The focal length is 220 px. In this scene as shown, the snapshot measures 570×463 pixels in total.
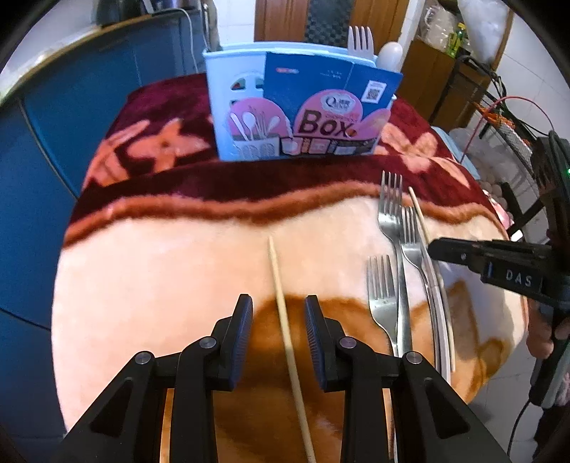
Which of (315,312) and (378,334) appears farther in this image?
(378,334)

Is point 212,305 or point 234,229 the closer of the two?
point 212,305

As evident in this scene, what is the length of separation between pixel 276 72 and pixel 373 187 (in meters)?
0.141

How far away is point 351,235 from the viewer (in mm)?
171

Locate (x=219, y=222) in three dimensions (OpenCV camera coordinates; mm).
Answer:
(-47, -16, 166)

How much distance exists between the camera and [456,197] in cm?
21.6

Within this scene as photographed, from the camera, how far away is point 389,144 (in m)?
0.276

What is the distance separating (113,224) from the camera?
0.520 feet

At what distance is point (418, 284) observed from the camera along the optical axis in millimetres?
155

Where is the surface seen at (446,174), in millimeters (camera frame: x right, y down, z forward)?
(236, -98, 236)

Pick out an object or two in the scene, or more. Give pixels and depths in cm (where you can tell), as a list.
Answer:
- white plastic fork [359, 41]
- lone wooden chopstick [285, 320]: 13.5 cm
- red flowered blanket [171, 199]: 17.4 cm
- white spoon [389, 53]

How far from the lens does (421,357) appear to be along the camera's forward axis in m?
0.061

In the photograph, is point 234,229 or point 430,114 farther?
point 430,114

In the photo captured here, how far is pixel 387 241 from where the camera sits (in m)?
0.172

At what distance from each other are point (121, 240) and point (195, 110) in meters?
0.210

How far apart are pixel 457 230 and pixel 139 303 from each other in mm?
313

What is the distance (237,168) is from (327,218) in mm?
96

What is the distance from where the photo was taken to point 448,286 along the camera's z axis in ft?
0.509
